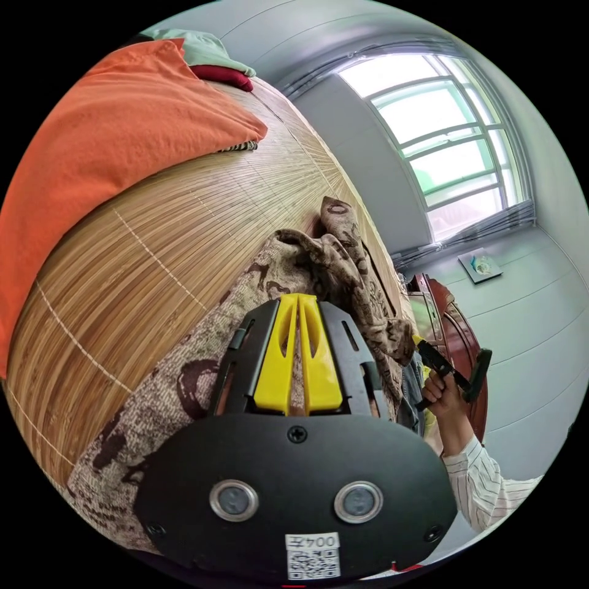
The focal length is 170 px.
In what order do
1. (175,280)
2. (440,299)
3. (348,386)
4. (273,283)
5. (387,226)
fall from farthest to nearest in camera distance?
(387,226), (440,299), (273,283), (175,280), (348,386)

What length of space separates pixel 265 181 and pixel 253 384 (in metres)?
0.32

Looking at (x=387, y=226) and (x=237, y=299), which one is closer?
(x=237, y=299)

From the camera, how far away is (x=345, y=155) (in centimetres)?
185.5

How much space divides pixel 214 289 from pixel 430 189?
10.351ft

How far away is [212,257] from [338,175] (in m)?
1.24

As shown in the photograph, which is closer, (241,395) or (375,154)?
(241,395)

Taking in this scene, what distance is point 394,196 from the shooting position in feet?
6.67

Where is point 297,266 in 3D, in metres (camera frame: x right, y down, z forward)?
(0.003, -0.049, 0.249)

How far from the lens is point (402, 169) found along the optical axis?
172.8 cm

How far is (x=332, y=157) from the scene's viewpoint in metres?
1.17

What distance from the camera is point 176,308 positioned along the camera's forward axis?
0.377 ft

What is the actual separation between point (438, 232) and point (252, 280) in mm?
3337

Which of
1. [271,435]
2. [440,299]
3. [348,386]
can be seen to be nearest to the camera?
[271,435]

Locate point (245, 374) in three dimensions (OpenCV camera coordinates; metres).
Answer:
(-0.022, 0.033, 0.070)

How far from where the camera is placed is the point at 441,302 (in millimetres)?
1827

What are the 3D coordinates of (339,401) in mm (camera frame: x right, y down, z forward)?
(18, 41, 61)

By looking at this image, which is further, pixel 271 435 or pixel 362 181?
pixel 362 181

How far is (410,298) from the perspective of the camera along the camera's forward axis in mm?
2115

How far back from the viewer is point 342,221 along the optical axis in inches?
12.48

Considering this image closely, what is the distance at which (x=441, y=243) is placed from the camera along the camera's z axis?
2.11 m

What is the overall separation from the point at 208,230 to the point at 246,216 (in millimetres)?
68

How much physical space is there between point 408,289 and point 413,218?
3.708 ft
